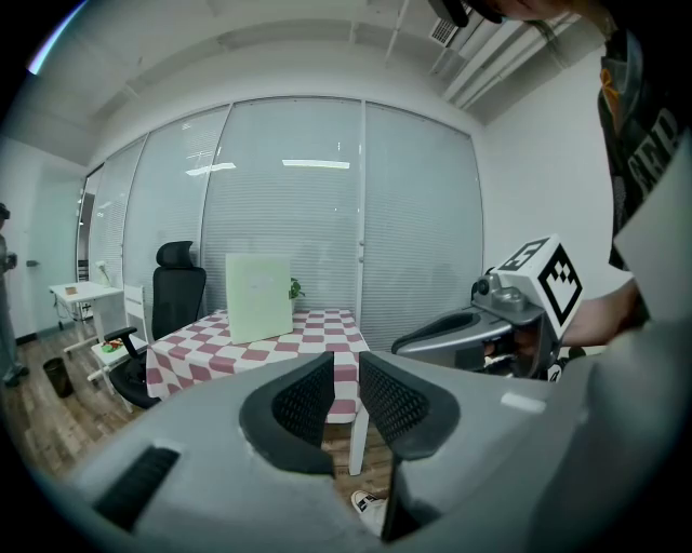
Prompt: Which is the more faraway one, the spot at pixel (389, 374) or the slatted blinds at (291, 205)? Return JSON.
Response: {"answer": "slatted blinds at (291, 205)"}

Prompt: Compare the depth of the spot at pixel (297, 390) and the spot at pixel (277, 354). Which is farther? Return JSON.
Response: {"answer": "spot at pixel (277, 354)"}

